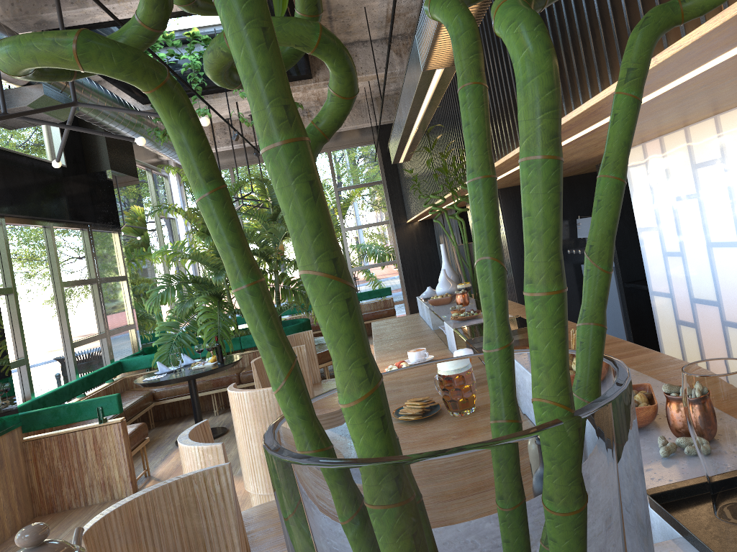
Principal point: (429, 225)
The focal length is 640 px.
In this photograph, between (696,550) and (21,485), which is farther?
(21,485)

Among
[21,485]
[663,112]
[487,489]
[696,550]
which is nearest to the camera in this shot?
[487,489]

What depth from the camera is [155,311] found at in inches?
324

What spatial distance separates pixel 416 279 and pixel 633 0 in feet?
35.4

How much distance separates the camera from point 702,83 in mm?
2316

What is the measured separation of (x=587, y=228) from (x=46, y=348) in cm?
574

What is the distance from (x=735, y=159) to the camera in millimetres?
3337

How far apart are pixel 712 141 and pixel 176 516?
10.2 ft

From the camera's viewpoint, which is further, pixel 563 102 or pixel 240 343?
pixel 240 343

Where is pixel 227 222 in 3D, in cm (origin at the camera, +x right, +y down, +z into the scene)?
(-12, 0, 37)

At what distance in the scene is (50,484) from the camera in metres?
5.23

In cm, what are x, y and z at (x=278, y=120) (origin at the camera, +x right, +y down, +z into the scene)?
(-6, -4, 27)

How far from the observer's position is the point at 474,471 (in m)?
0.26

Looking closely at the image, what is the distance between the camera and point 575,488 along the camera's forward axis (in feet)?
0.89

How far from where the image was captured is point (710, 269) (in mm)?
3776

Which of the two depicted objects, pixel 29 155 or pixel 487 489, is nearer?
pixel 487 489

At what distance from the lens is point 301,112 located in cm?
1187

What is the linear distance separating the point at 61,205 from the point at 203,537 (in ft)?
22.0

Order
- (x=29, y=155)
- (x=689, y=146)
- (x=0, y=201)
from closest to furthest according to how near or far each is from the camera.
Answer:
(x=689, y=146), (x=0, y=201), (x=29, y=155)

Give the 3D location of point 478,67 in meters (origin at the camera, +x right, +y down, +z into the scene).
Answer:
(0.03, -0.11, 0.44)

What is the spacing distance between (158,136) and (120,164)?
53.2 inches

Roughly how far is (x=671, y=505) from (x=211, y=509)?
137 cm

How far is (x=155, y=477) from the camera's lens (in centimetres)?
569
